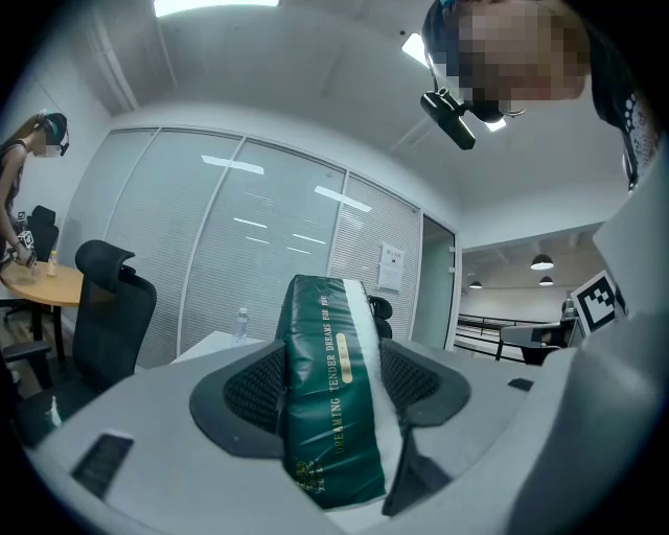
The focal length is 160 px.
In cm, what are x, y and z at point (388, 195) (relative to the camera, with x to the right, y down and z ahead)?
(65.5, -82.7, 168.5)

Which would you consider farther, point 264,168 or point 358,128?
point 358,128

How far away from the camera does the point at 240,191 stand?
1.150 m

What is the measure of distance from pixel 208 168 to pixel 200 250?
74.9cm

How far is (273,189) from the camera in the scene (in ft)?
4.089

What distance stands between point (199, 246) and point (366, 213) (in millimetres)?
1530

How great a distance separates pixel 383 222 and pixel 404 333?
49.47 inches

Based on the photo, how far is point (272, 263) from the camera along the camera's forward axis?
1.198 metres

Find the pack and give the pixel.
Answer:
[328, 397]

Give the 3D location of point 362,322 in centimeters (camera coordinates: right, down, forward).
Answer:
(2.0, 3.6, 9.9)

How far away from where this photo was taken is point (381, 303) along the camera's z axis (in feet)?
3.588

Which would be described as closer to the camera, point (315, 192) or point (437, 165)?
point (315, 192)

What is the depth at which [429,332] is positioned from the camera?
194.0cm

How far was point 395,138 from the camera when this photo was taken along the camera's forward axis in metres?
1.858

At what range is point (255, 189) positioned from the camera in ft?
3.919

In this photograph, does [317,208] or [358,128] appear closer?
[317,208]

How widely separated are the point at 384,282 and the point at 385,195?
984mm

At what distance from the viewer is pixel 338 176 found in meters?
1.479
